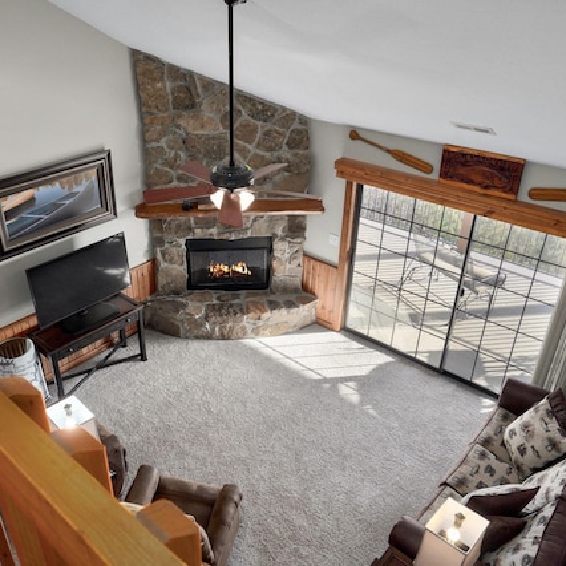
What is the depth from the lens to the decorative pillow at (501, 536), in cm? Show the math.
Edge pixels: (482, 553), (527, 520)
Physical size parallel to the image plane: about 34.2 cm
Apparent size = sqrt((527 - 482)^2 + (553 - 520)^2) = 56 px
Focal length: about 550 px
Distance = focal length * physical size / apparent size = 550 * 34.2 / 56 = 335.9 cm
